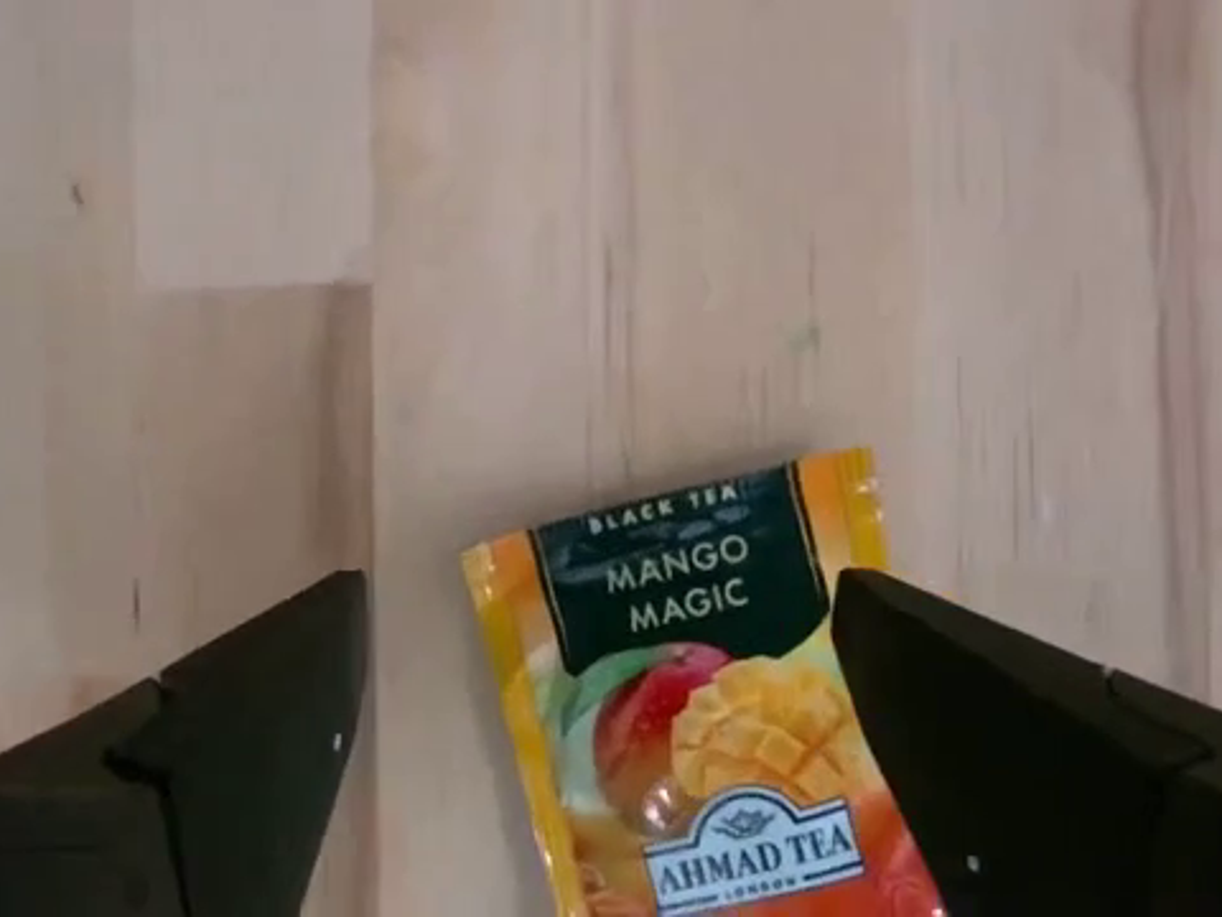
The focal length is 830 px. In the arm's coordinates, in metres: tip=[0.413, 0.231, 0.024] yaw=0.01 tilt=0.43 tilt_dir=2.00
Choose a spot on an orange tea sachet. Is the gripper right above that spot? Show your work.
Orange tea sachet: at (716, 727)
Going straight down, the gripper lands at: (637, 580)
Gap right in the image ≈ 0.013 m
Gap up in the image ≈ -0.023 m
Image right, in the arm's axes = (cos(yaw), sin(yaw)) = (cos(0.01), sin(0.01)) = (1.000, 0.010)
Image up, in the arm's axes = (-sin(yaw), cos(yaw)) = (-0.010, 1.000)
Move = gap right × image right + gap up × image up = 0.013 × (1.000, 0.010) + (-0.023) × (-0.010, 1.000) = (0.013, -0.023) m
Target = tip + move = (0.413, 0.231) + (0.013, -0.023) = (0.426, 0.208) m
Distance to move = √(0.013² + (-0.023)²) = 0.026 m
Lined up (within 0.02 m)? 0.026 ≥ 0.02, so no
